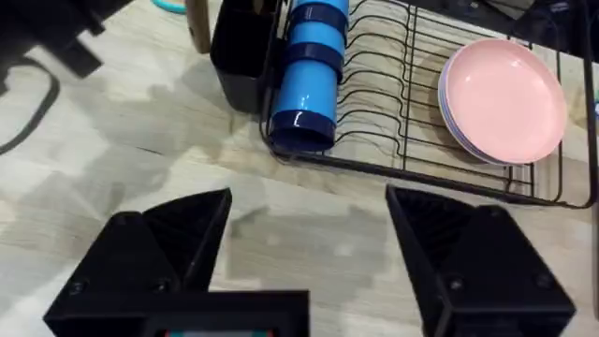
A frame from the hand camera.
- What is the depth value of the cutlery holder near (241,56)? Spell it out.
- forty-one centimetres
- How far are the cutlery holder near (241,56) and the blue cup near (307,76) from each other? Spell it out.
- nine centimetres
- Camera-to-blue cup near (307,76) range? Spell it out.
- thirty-seven centimetres
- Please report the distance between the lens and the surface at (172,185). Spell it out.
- forty-one centimetres
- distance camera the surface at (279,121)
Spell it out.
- thirty-seven centimetres
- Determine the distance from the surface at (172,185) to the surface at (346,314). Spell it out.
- twenty-six centimetres
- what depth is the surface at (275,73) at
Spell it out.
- forty-one centimetres
